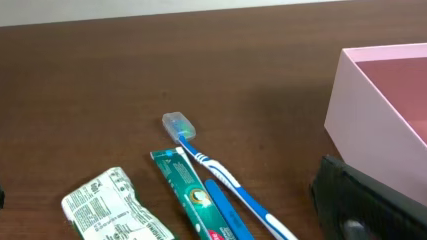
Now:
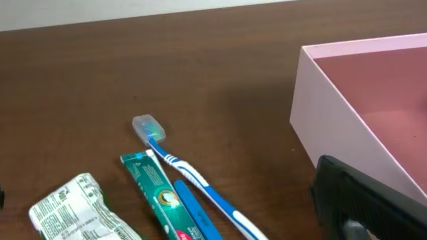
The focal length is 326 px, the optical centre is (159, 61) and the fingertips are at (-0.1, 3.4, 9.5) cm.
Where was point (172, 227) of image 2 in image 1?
[203, 226]
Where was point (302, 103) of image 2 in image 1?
[341, 108]
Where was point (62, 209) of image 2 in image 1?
[94, 201]
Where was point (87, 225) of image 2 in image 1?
[119, 219]
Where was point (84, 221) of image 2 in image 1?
[116, 214]
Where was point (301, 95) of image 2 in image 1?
[340, 99]
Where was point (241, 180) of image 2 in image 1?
[274, 183]
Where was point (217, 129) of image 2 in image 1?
[249, 130]
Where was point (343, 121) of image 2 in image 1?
[389, 128]
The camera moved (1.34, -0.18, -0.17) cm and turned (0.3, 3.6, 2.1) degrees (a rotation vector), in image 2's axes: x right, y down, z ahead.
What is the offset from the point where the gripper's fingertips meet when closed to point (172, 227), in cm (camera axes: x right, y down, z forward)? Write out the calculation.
Same point in image 1: (203, 226)
Lens distortion: small, but the point shifts too little to triangulate reliably
Depth by eye ≈ 24.0 cm
Right of the camera = (x - centre x) × depth / focal length = (172 - 159) × 24.0 / 326 = 1.0 cm
Down from the camera = (y - centre y) × depth / focal length = (227 - 61) × 24.0 / 326 = 12.2 cm
From the fingertips = (right, down, depth) - fingertips = (1.0, 12.2, 24.0) - (-0.1, 3.4, 9.5) = (1.1, 8.8, 14.5) cm
If I closed now, would that point be between the fingertips? no
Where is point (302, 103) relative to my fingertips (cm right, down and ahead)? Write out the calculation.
Same point in image 1: (341, 108)
Lens distortion: small
Corrected for the turn = (341, 108) rotated by (-0.3, -3.6, -2.1) degrees = (317, 102)
Parallax in x = 317 - 302 = 15 px
Pixels from centre = 317 - 159 = 158 px
Depth = (focal length × move right - pixels from centre × move ahead) / parallax = (326 × 1.34 - 158 × (-0.17)) / 15 = (436.84 - (-26.86)) / 15 = 463.7 / 15 = 30.9 cm
Right of the camera = (x - centre x) × depth / focal length = (302 - 159) × 30.9 / 326 = 13.6 cm
Down from the camera = (y - centre y) × depth / focal length = (103 - 61) × 30.9 / 326 = 4.0 cm
From the fingertips = (right, down, depth) - fingertips = (13.6, 4.0, 30.9) - (-0.1, 3.4, 9.5) = (13.7, 0.6, 21.4) cm
If I closed now, would that point be between the fingertips? no
